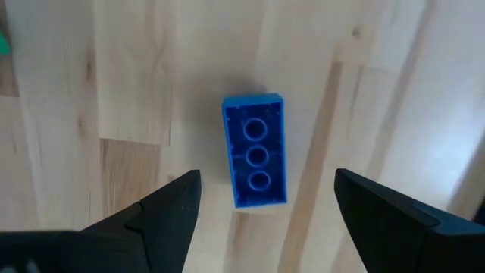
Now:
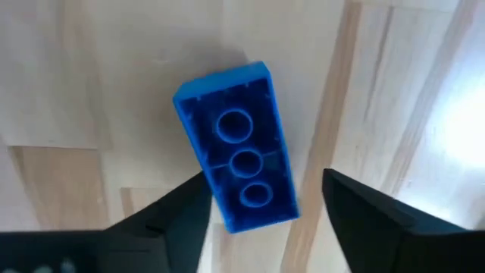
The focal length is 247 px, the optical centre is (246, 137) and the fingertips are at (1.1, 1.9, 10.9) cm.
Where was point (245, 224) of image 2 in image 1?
[248, 203]
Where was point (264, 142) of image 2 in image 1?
[270, 143]
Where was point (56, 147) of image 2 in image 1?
[131, 141]
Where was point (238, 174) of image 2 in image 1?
[250, 164]
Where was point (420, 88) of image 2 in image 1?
[381, 122]
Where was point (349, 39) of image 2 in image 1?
[334, 84]
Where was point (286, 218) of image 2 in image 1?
[278, 201]
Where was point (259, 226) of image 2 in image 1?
[257, 205]
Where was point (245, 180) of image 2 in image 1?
[254, 169]
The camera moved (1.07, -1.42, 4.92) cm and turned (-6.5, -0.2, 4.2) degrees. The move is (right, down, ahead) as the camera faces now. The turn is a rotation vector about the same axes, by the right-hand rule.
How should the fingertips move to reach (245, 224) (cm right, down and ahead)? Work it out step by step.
Match in image 1: (248, 203)
Lens distortion: small
With the camera's turn undone = (248, 203) rotated by (6.5, 0.2, -4.2) degrees = (253, 173)
Shift in y = 173 - 224 = -51 px
Pixels from centre = 173 - 137 = 36 px
Depth = (focal length * move down - pixels from centre * move ahead) / shift = (247 * (-1.42) - 36 * 4.92) / (-51) = (-350.74 - 177.12) / (-51) = -527.86 / (-51) = 10.4 cm
Right of the camera = (x - centre x) * depth / focal length = (245 - 246) * 10.4 / 247 = 0.0 cm
Down from the camera = (y - centre y) * depth / focal length = (224 - 137) * 10.4 / 247 = 3.7 cm
Offset = (right, down, depth) - fingertips = (0.0, 3.7, 10.4) - (1.1, 1.9, 10.9) = (-1.1, 1.8, -0.5) cm
Between the fingers? maybe
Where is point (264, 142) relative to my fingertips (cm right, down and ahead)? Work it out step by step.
Match in image 1: (270, 143)
Lens distortion: small
With the camera's turn undone = (270, 143) rotated by (6.5, 0.2, -4.2) degrees = (270, 113)
Shift in y = 113 - 142 = -29 px
Pixels from centre = 113 - 137 = -24 px
Depth = (focal length * move down - pixels from centre * move ahead) / shift = (247 * (-1.42) - (-24) * 4.92) / (-29) = (-350.74 - (-118.08)) / (-29) = -232.66 / (-29) = 8.0 cm
Right of the camera = (x - centre x) * depth / focal length = (264 - 246) * 8.0 / 247 = 0.6 cm
Down from the camera = (y - centre y) * depth / focal length = (142 - 137) * 8.0 / 247 = 0.2 cm
Offset = (right, down, depth) - fingertips = (0.6, 0.2, 8.0) - (1.1, 1.9, 10.9) = (-0.5, -1.7, -2.9) cm
Between the fingers? no
